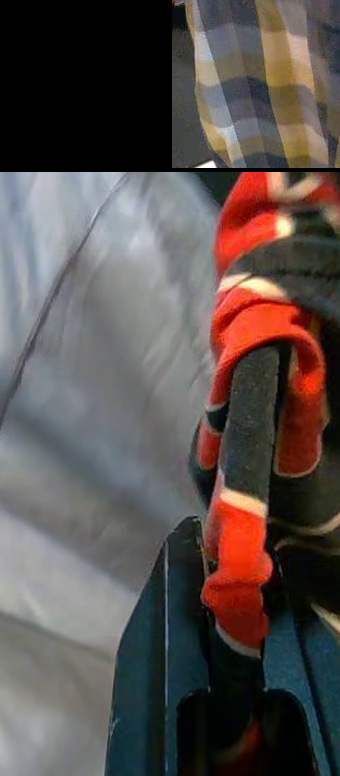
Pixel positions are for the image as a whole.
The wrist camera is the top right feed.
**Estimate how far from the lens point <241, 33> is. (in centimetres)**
Approx. 32.7 cm

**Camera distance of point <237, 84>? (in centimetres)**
Approx. 36.9 cm

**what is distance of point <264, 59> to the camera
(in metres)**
Approx. 0.332 m

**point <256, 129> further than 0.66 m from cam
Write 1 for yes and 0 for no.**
0

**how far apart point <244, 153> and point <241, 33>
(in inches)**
Approx. 6.6 in

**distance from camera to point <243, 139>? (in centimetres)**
Approx. 41.6 cm

